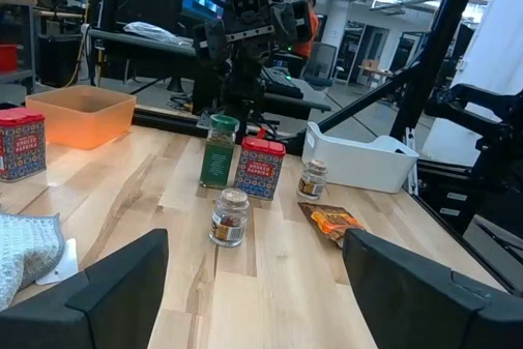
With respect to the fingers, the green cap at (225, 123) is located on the left.
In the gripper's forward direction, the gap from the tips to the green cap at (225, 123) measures 39.2 cm.
